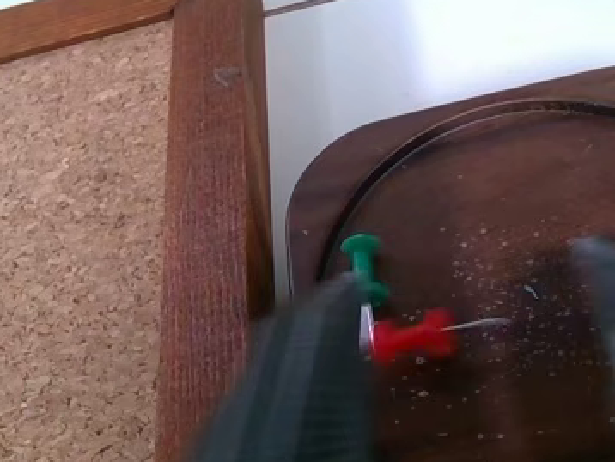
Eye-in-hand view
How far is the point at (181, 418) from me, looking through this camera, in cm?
14.6 cm

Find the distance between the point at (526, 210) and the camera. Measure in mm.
170 mm

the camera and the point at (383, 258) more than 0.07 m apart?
yes

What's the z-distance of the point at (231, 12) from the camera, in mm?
202 mm

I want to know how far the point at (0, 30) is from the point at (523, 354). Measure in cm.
18.9 cm

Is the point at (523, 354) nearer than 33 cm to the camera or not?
yes

